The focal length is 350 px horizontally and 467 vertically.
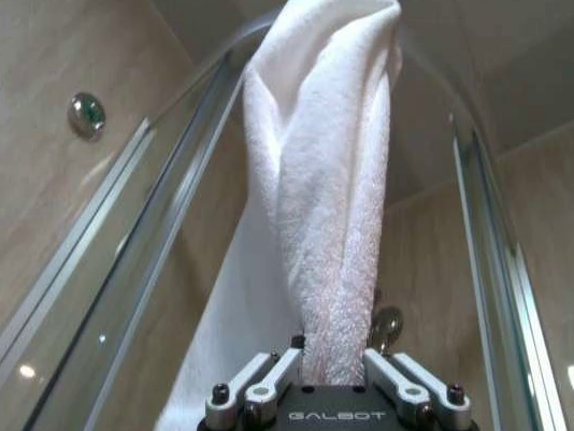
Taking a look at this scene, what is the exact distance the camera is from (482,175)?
0.736m

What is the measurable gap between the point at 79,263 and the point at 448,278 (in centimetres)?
103.1

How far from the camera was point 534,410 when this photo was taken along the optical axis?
0.421 m

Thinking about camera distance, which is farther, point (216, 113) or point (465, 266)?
point (465, 266)

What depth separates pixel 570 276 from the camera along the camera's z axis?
0.848m

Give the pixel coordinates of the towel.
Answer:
[320,172]

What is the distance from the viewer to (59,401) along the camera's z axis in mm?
424

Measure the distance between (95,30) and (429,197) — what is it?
120.5 centimetres

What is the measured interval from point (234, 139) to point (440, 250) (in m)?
0.832

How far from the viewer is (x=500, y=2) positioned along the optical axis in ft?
3.445

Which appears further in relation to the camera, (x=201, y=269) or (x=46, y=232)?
(x=201, y=269)

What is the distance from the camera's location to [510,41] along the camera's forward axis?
3.603 feet

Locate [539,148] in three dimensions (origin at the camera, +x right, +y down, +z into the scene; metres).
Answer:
(0.853, -0.169, 1.127)

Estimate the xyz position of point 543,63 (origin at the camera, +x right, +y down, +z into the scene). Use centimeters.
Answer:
(84.8, -37.6, 110.7)

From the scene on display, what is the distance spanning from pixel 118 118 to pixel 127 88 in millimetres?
96

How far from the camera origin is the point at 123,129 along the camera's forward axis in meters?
1.078

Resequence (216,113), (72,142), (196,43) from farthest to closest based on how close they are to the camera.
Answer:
1. (196,43)
2. (72,142)
3. (216,113)

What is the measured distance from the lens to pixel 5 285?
0.769 metres
